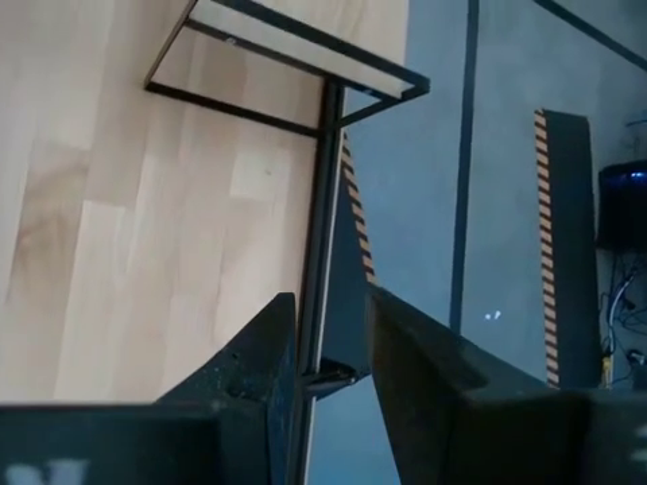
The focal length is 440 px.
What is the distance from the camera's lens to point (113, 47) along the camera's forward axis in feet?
1.311

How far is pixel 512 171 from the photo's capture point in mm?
2136

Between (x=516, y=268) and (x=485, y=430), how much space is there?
2260 millimetres

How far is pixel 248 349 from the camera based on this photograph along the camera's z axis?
7.3 centimetres

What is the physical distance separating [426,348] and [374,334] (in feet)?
0.078

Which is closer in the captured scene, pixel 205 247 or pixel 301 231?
pixel 205 247

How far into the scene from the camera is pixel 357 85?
382mm

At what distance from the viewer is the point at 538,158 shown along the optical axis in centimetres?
224.3

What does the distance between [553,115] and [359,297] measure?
2.192 m

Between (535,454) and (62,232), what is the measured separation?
0.417m

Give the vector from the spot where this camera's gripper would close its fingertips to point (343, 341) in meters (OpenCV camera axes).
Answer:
(0.022, 0.105, 0.439)

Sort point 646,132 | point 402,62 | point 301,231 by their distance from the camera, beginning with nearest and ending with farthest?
point 402,62, point 301,231, point 646,132

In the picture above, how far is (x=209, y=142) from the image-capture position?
452 mm

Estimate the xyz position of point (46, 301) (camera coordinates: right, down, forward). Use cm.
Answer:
(-24.6, 5.2, 36.6)

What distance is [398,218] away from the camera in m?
1.733

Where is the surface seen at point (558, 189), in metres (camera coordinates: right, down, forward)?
(1.186, -0.271, 2.327)

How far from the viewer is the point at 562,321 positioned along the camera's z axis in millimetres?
2317

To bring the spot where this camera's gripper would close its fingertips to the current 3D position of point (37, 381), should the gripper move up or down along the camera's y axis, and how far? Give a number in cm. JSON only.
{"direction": "down", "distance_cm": 10.5}

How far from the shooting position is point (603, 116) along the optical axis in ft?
8.500

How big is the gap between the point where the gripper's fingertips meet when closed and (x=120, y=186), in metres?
0.358

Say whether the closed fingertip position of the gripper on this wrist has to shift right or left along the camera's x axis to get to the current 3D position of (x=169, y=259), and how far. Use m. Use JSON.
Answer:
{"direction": "left", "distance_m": 0.156}

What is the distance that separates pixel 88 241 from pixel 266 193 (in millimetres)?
191

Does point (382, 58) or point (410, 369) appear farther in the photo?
point (382, 58)

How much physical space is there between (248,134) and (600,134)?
8.822 feet

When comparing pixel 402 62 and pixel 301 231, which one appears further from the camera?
pixel 301 231

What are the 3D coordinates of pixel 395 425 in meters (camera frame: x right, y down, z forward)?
(0.014, 0.036, 0.088)

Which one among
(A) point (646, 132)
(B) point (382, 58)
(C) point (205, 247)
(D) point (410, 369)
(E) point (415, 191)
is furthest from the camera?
(A) point (646, 132)
